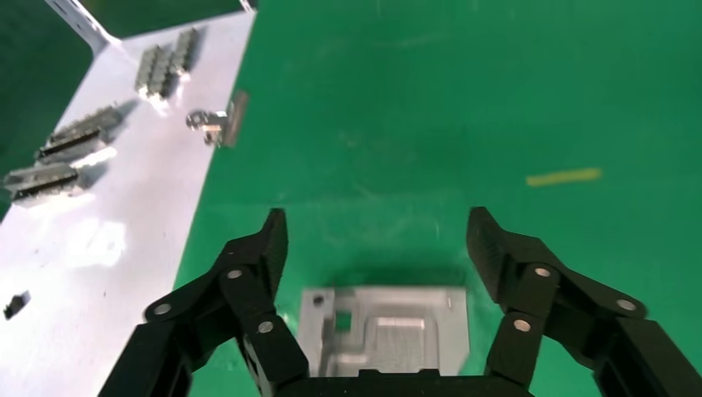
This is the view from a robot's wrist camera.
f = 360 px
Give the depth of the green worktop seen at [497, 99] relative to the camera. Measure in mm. around 339 millimeters
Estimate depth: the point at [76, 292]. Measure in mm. around 519 millimeters
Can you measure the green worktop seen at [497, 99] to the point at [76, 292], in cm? around 61.1 centimeters
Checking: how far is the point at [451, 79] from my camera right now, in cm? around 36.5 centimeters
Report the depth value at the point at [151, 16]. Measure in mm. around 808 millimeters
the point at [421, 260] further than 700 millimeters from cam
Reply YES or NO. NO
